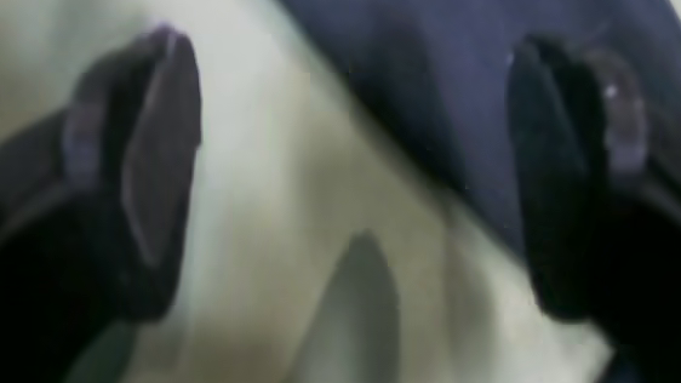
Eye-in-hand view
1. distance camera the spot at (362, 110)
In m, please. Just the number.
0.150
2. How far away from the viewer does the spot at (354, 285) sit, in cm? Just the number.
14.5
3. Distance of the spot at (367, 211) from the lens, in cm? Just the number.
14.8
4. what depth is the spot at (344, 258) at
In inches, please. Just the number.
5.7
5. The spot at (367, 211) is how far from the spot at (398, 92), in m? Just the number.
0.028
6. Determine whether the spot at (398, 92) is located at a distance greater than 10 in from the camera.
no
